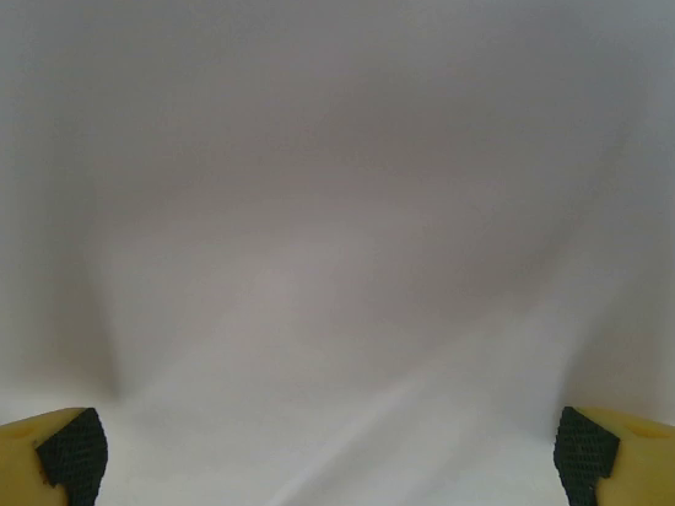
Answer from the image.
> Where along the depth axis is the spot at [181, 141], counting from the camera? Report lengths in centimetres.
About 8.7 centimetres.
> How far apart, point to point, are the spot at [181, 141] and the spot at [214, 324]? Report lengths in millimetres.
About 36 millimetres.
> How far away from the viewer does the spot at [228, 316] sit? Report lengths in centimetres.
About 9.5 centimetres.
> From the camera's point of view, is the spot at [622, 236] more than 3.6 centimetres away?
Yes.
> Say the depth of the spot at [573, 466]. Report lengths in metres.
About 0.090 metres.
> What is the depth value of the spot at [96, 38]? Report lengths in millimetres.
About 83 millimetres.
